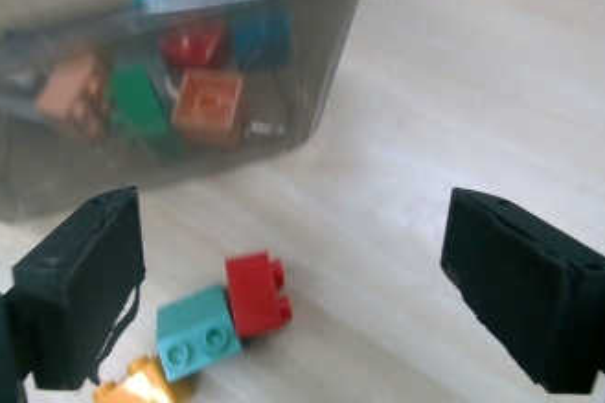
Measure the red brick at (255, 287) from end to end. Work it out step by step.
True span ≈ 3.2 cm
Endpoints: (248, 254), (266, 333)
Span in the image = √((266 - 248)² + (333 - 254)²) = 81 px
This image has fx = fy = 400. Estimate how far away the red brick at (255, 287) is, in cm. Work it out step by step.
Distance = focal length · true span / span in the image = 400 · 3.2 / 81 = 15.8 cm
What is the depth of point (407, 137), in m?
0.221
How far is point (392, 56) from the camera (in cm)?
24.4
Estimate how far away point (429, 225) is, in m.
0.201
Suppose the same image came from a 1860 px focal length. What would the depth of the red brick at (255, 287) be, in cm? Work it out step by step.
Distance = focal length · true span / span in the image = 1860 · 3.2 / 81 = 73.5 cm
